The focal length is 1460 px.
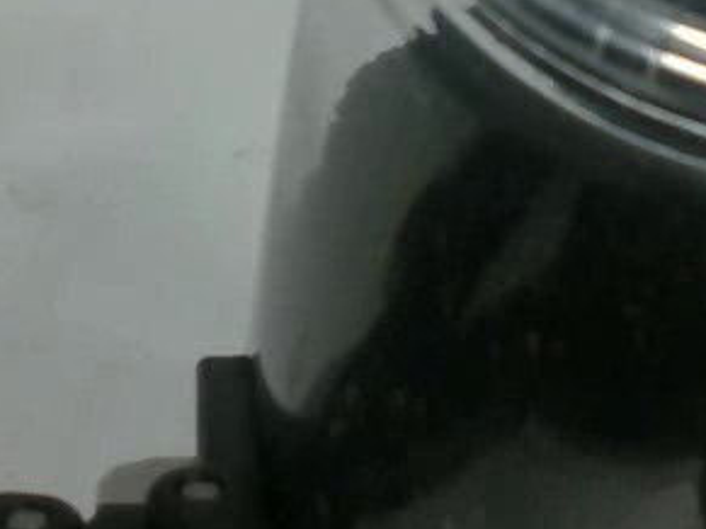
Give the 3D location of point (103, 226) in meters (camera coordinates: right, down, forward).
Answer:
(-0.049, -0.007, 0.287)

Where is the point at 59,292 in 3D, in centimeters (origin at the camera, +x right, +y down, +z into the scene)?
(-5.6, 0.6, 27.9)

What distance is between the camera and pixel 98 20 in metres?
0.313

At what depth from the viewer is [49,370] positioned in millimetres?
271

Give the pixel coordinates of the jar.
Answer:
[605,139]

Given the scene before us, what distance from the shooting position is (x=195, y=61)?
310mm

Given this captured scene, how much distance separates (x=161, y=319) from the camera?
0.278m

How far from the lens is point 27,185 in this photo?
290 mm

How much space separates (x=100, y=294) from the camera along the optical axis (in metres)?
0.279

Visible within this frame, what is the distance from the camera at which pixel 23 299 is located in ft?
0.909

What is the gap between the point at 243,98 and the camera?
0.306 metres
